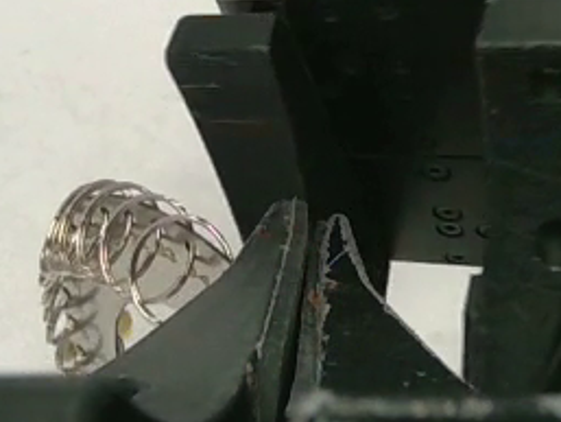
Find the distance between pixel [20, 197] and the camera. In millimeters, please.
623 millimetres
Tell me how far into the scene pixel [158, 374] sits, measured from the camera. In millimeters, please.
81 millimetres
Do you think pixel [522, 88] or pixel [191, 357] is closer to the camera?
pixel [191, 357]
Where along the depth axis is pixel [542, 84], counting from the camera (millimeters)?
141 millimetres
